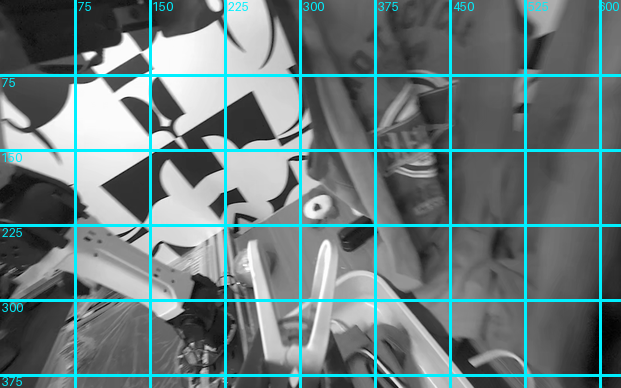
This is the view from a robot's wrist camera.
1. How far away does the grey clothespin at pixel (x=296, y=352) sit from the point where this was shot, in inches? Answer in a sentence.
It's about 3.0 inches away.
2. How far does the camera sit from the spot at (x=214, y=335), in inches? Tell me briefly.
Estimated at 19.1 inches.
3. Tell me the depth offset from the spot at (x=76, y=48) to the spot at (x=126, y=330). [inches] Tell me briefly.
About 20.2 inches.
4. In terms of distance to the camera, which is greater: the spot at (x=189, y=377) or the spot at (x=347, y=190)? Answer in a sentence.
The spot at (x=189, y=377), it's more distant.
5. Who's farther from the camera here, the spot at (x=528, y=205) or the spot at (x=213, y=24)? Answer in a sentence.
The spot at (x=213, y=24) sits farther back.
